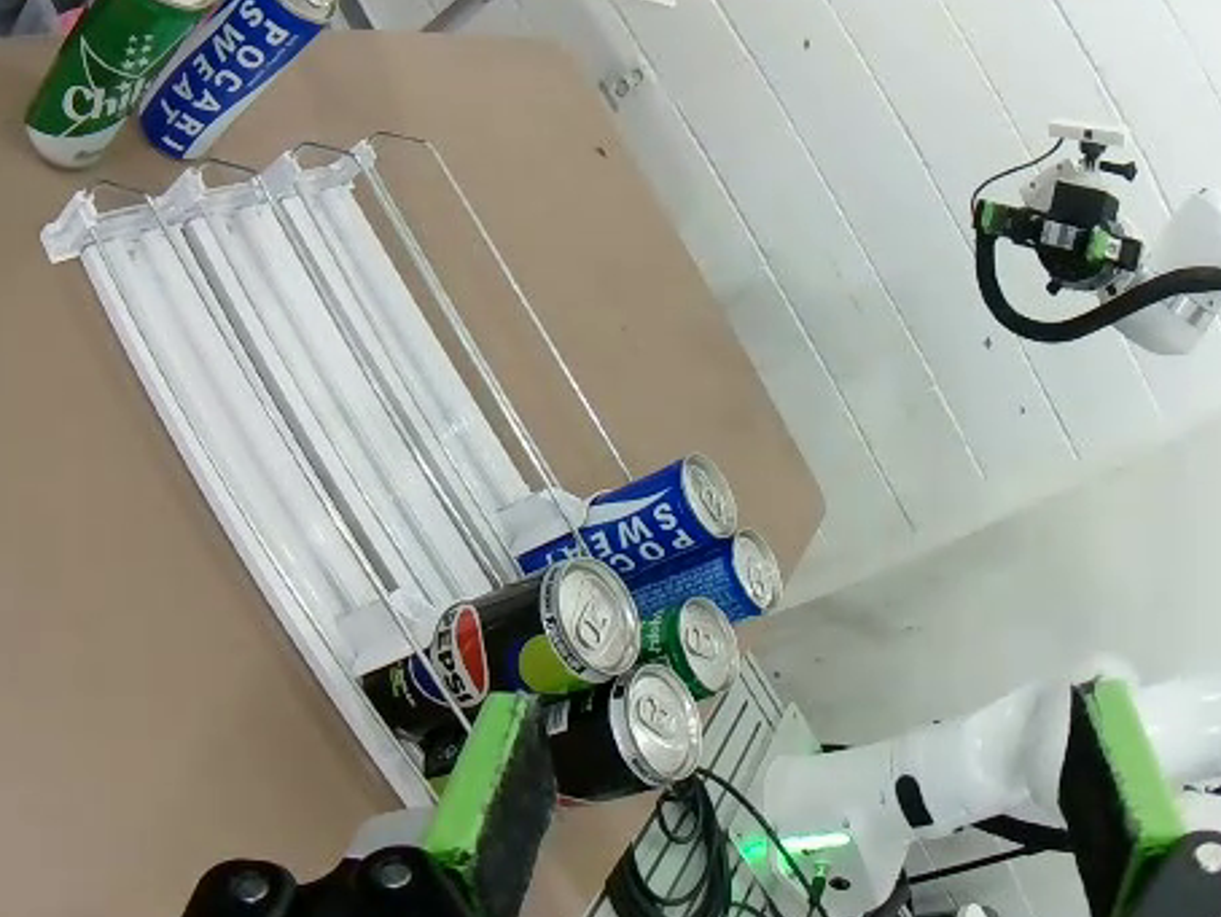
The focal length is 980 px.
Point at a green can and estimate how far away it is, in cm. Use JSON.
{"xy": [692, 638], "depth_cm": 47.2}
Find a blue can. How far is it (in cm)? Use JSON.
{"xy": [660, 517], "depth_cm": 53.5}
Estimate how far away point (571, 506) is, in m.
0.578
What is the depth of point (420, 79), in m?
0.745
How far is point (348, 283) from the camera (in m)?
0.574
